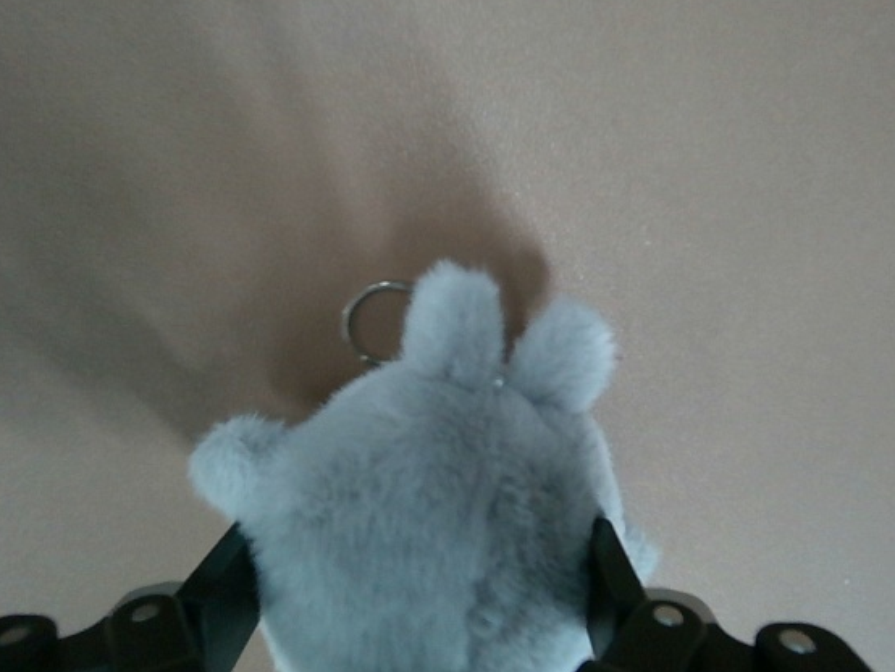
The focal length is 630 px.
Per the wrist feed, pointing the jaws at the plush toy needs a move up.
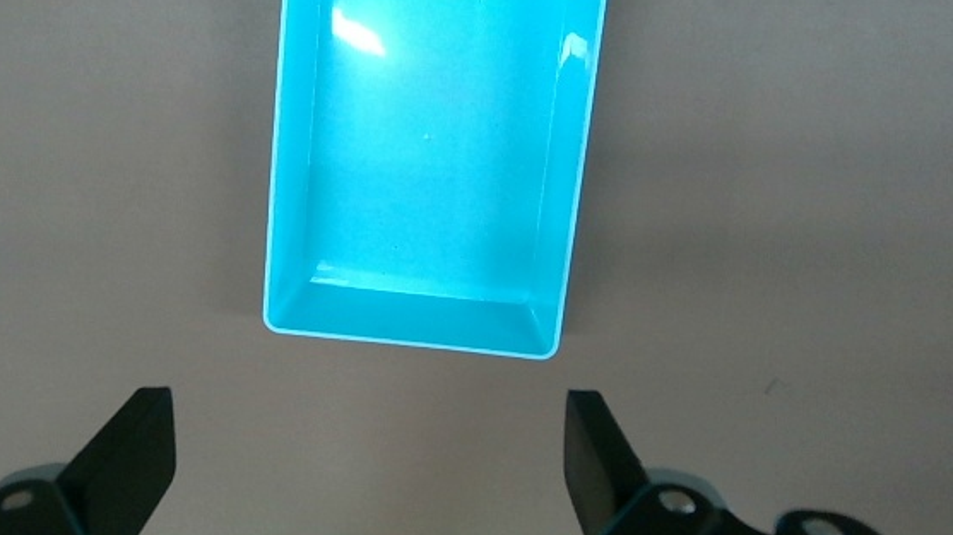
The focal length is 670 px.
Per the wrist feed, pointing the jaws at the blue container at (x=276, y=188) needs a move up.
